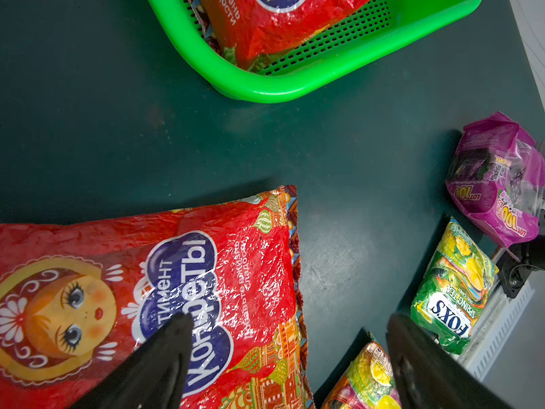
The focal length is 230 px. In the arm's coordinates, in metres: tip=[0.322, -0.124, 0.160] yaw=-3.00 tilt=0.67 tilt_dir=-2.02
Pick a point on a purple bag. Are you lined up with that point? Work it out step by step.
Purple bag: at (497, 173)
Spot straight below the gripper: (240, 271)
Gap right in the picture: about 0.344 m
Gap up in the picture: about 0.096 m
Picture right, in the arm's axes = (cos(yaw), sin(yaw)) = (cos(-3.00), sin(-3.00)) = (-0.990, -0.141)
Picture up, in the arm's axes = (-sin(yaw), cos(yaw)) = (0.141, -0.990)
Move = gap right * picture right + gap up * picture up = 0.344 * (-0.990, -0.141) + 0.096 * (0.141, -0.990) = (-0.327, -0.144) m
Goal = tip + move = (0.322, -0.124) + (-0.327, -0.144) = (-0.005, -0.268) m
Distance to move = sqrt((-0.327)^2 + (-0.144)^2) = 0.357 m
Lined up (within 0.02 m)? 0.357 >= 0.02, so no
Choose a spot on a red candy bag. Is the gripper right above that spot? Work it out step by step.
Red candy bag: at (74, 291)
Spot straight below the gripper: (240, 271)
Gap right in the picture: about -0.105 m
Gap up in the picture: about -0.001 m
Picture right, in the arm's axes = (cos(yaw), sin(yaw)) = (cos(-3.00), sin(-3.00)) = (-0.990, -0.141)
Picture up, in the arm's axes = (-sin(yaw), cos(yaw)) = (0.141, -0.990)
Move = gap right * picture right + gap up * picture up = -0.105 * (-0.990, -0.141) + (-0.001) * (0.141, -0.990) = (0.104, 0.016) m
Goal = tip + move = (0.322, -0.124) + (0.104, 0.016) = (0.426, -0.108) m
Distance to move = sqrt(0.104^2 + 0.016^2) = 0.105 m
Lined up (within 0.02 m)? 0.105 >= 0.02, so no
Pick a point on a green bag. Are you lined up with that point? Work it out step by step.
Green bag: at (449, 301)
Spot straight below the gripper: (240, 271)
Gap right in the picture: about 0.295 m
Gap up in the picture: about -0.069 m
Picture right, in the arm's axes = (cos(yaw), sin(yaw)) = (cos(-3.00), sin(-3.00)) = (-0.990, -0.141)
Picture up, in the arm's axes = (-sin(yaw), cos(yaw)) = (0.141, -0.990)
Move = gap right * picture right + gap up * picture up = 0.295 * (-0.990, -0.141) + (-0.069) * (0.141, -0.990) = (-0.302, 0.027) m
Goal = tip + move = (0.322, -0.124) + (-0.302, 0.027) = (0.020, -0.097) m
Distance to move = sqrt((-0.302)^2 + 0.027^2) = 0.303 m
Lined up (within 0.02 m)? 0.303 >= 0.02, so no
